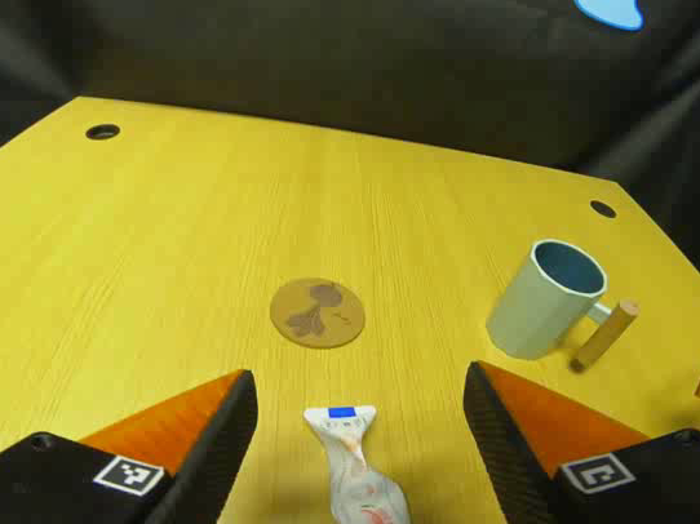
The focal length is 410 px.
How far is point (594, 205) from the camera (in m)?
0.650
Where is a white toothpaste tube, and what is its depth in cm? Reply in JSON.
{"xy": [362, 491], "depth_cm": 18.5}
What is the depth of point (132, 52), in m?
0.556
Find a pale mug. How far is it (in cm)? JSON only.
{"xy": [549, 298], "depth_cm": 27.8}
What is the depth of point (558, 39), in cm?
60.0
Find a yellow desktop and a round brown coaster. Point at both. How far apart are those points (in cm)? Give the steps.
Yellow desktop: at (78, 271), depth: about 30.3 cm
Round brown coaster: at (315, 312), depth: about 33.2 cm
Gap across the image: about 21.8 cm
Depth gap = 33.2 - 30.3 = 2.9 cm
Distance = sqrt(gap across the image^2 + depth gap^2) = sqrt(21.8^2 + 2.9^2) = 22.0 cm
